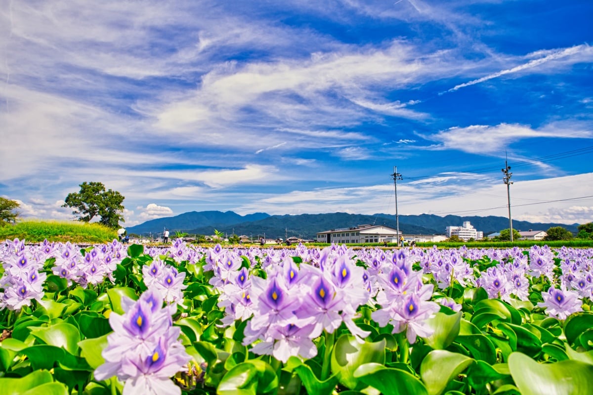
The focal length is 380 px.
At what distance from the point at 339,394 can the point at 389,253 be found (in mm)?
3791

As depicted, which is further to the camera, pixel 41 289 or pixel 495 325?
pixel 41 289

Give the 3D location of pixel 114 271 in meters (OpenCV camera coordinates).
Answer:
(-1.99, 0.81, 4.13)

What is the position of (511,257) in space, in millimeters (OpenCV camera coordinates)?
(4509, 1253, 7887)

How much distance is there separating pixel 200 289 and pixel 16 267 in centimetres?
154

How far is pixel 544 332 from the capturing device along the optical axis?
80.2 inches

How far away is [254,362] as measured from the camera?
1.32 metres

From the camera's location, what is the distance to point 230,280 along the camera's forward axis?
2.32 metres

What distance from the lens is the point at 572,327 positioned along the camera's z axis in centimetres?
226

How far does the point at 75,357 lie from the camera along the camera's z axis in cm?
147

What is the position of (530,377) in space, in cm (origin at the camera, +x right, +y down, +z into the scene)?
(73, 56, 117)

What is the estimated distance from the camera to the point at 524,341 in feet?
6.22

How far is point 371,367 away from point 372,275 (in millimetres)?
1907

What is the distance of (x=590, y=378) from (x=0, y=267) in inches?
232

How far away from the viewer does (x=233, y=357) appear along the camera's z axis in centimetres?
151

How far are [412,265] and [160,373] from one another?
14.5 ft

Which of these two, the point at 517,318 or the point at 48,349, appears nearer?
the point at 48,349

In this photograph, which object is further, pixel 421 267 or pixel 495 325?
pixel 421 267

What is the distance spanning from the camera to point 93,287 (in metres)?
4.05

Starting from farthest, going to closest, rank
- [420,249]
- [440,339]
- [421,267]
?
[420,249]
[421,267]
[440,339]

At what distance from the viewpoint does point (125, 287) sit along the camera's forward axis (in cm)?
260

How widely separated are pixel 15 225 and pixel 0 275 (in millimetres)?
25890

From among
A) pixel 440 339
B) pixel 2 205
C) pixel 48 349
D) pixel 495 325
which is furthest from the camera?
pixel 2 205
